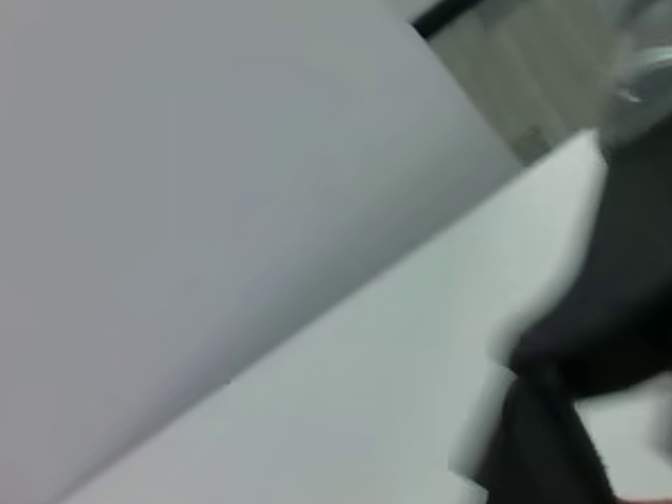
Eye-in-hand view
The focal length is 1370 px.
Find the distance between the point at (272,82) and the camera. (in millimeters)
Its depth is about 814 millimetres.

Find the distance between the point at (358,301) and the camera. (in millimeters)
Its depth is about 863 millimetres.

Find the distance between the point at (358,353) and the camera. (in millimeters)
Its depth is about 822 millimetres.

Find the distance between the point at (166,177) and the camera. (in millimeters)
Its depth is about 829 millimetres.

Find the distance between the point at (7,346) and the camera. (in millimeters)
Its depth is about 861 millimetres.

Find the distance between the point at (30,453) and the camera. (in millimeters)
Its depth is about 902 millimetres.

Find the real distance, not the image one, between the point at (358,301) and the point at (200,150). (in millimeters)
approx 138 millimetres

